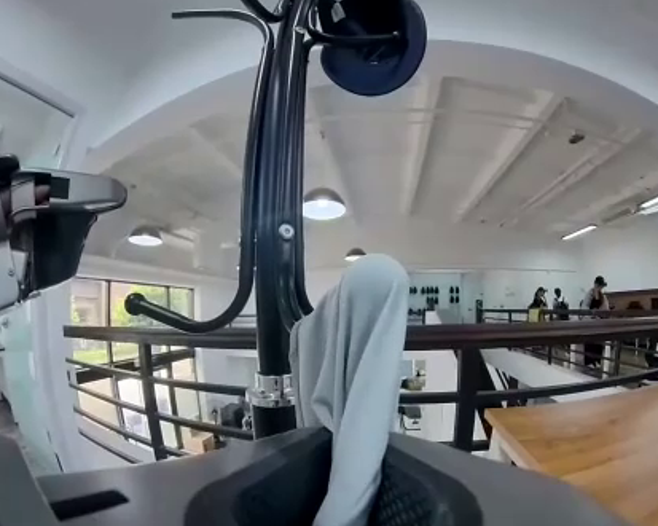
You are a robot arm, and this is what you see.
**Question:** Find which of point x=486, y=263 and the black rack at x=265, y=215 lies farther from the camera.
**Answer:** point x=486, y=263

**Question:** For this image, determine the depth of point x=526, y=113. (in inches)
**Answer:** 85.5 in

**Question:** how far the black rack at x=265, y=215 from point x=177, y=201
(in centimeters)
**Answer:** 488.7 cm

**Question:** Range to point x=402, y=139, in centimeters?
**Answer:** 345.9 cm

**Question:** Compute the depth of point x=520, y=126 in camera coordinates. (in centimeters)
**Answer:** 236.1 cm

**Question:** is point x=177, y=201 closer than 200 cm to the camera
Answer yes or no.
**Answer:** no

